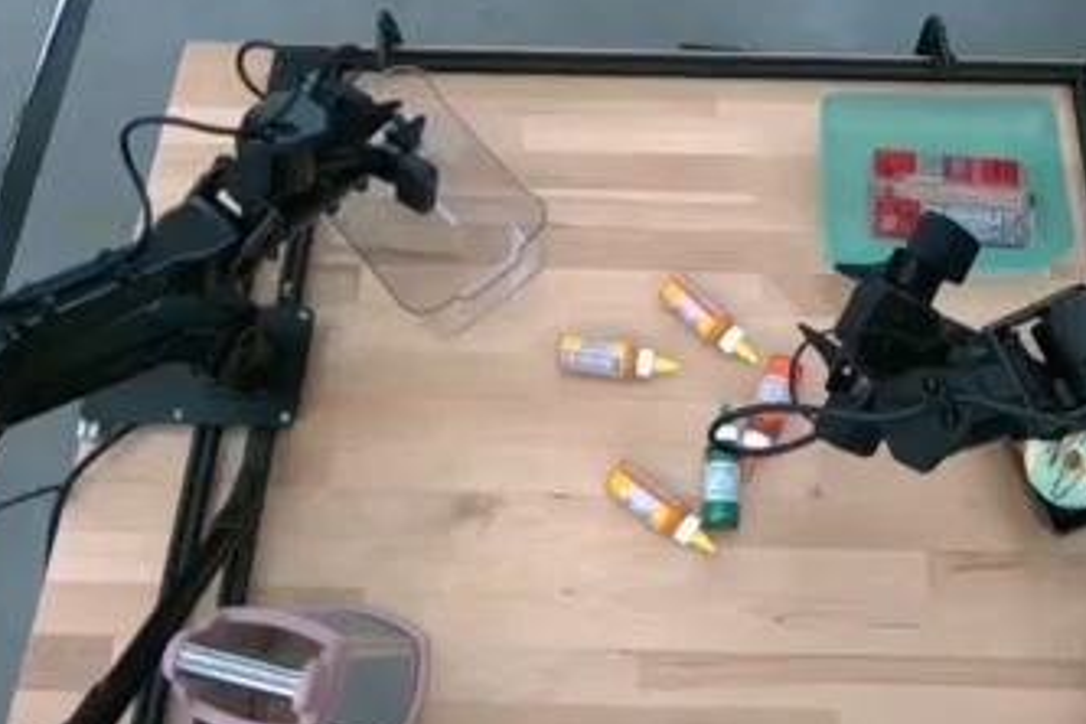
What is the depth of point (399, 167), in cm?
96.0
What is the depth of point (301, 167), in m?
0.876
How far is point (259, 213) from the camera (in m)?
0.868
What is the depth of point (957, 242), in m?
0.758
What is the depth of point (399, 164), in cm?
96.0
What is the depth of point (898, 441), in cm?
65.5
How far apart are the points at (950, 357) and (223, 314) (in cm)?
61.5
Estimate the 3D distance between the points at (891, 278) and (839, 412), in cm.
10.7
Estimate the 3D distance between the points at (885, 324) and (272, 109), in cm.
53.0
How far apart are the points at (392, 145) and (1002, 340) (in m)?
0.596
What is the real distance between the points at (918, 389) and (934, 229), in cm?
15.3
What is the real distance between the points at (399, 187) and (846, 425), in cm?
47.8
